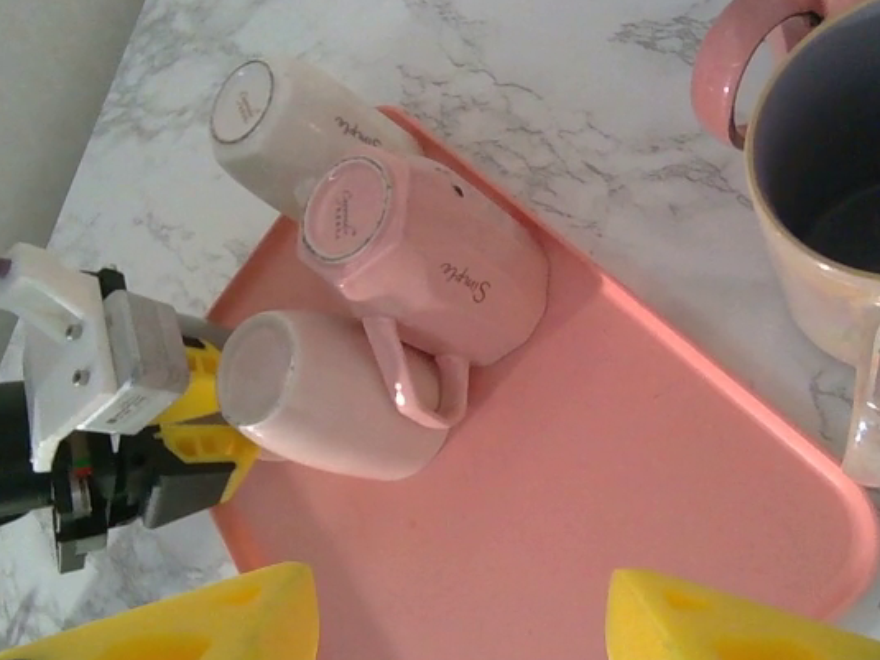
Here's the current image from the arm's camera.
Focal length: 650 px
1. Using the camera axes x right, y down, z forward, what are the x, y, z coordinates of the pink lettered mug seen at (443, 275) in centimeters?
(-0.6, -3.0, 27.2)
